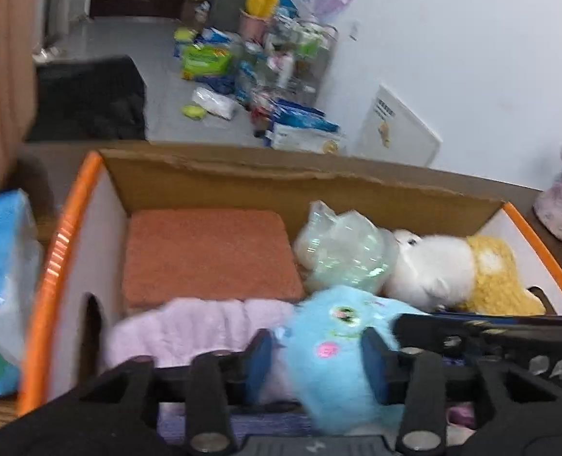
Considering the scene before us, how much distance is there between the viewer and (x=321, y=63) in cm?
170.5

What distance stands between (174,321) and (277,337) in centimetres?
4.9

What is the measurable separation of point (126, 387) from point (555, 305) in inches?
11.33

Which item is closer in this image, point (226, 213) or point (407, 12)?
point (226, 213)

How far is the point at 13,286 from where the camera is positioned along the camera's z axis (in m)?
0.136

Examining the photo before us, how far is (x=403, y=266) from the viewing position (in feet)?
0.736

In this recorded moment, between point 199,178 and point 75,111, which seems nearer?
point 199,178

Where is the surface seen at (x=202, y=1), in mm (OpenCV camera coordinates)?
(-953, -2569, 3463)

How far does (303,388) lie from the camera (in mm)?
143

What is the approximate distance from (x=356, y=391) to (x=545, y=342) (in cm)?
7.6

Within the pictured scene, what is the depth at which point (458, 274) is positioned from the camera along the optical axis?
22.4 centimetres

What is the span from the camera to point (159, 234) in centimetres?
20.6

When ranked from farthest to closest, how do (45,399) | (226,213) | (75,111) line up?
(75,111)
(226,213)
(45,399)

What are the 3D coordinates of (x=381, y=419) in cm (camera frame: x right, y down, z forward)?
(3.8, 7.5, 12.4)

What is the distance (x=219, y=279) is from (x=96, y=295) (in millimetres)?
67

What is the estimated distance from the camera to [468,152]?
895 millimetres

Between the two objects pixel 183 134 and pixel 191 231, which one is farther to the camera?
pixel 183 134

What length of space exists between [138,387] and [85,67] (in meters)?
0.869

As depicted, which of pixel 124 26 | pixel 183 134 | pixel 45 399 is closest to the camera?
pixel 45 399

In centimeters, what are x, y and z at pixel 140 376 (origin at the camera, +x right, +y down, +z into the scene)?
(-3.8, 3.8, 8.4)

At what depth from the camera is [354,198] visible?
0.807ft

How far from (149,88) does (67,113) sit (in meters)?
1.582

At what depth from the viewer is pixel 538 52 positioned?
2.107 feet
